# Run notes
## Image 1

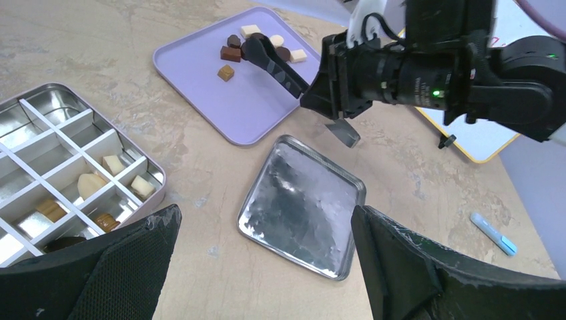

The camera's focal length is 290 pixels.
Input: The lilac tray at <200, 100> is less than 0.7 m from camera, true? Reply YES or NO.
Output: YES.
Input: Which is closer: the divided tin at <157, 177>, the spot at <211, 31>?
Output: The divided tin at <157, 177>.
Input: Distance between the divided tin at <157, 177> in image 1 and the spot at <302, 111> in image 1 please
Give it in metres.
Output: Roughly 0.290 m.
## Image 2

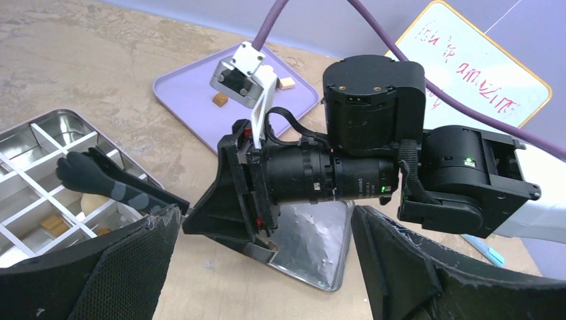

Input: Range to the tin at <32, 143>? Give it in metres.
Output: Roughly 0.350 m.
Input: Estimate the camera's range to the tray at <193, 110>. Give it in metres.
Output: Roughly 0.507 m.
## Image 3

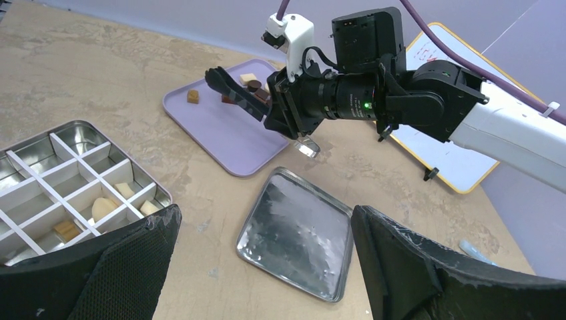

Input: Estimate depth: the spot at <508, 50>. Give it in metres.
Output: Roughly 0.821 m.
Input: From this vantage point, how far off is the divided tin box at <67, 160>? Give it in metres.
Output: Roughly 0.370 m.
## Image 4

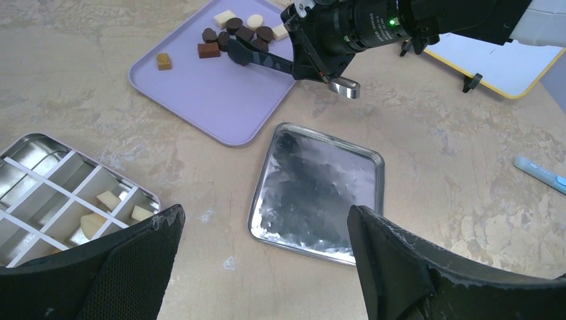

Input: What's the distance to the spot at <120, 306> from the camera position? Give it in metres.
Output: Roughly 0.091 m.
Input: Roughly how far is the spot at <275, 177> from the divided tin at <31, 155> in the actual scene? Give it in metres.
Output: Roughly 0.295 m.
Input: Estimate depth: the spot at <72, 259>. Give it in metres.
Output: Roughly 0.076 m.
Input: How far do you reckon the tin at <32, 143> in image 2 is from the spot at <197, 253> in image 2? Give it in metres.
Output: Roughly 0.246 m.
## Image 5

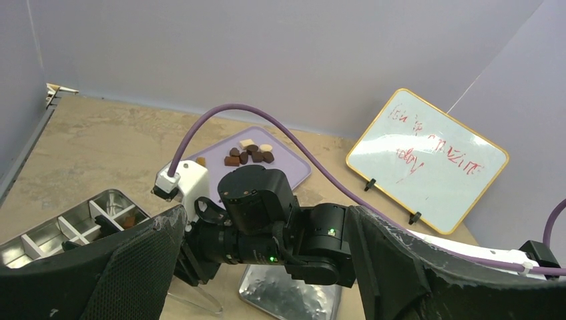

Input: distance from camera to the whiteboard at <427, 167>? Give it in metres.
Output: Roughly 0.792 m.
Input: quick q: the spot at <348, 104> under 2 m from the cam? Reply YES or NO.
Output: YES.
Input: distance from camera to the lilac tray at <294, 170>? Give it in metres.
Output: Roughly 0.765 m.
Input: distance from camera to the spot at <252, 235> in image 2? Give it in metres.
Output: Roughly 0.260 m.
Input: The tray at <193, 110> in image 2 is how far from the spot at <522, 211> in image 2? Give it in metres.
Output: Roughly 0.470 m.
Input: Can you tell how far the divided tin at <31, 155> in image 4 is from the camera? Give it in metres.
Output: Roughly 0.327 m.
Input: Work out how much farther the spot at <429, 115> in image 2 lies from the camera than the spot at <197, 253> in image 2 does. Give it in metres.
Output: Roughly 0.302 m.
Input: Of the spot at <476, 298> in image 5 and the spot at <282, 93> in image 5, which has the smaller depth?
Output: The spot at <476, 298> in image 5.
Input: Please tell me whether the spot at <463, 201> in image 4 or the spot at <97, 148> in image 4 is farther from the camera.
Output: The spot at <463, 201> in image 4.
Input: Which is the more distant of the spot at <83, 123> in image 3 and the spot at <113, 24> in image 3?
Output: The spot at <113, 24> in image 3.
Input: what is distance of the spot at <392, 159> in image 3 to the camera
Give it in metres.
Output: Roughly 0.711 m.
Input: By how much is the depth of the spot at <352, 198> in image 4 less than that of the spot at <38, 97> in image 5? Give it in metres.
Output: 0.194 m.
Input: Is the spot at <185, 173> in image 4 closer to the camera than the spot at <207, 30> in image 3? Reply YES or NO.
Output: YES.
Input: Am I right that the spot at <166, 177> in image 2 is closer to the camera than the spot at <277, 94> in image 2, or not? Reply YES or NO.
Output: YES.
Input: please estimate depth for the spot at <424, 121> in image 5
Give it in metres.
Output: Roughly 0.804 m.
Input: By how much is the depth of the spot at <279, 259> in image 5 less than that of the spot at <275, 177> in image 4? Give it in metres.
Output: 0.105 m.
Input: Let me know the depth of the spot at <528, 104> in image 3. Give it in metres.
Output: Roughly 0.276 m.
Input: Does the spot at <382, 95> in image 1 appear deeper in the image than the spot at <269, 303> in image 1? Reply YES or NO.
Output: NO.
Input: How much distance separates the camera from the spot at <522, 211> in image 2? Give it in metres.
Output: Roughly 0.194 m.
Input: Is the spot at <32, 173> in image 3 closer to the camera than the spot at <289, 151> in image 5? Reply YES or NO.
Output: YES.
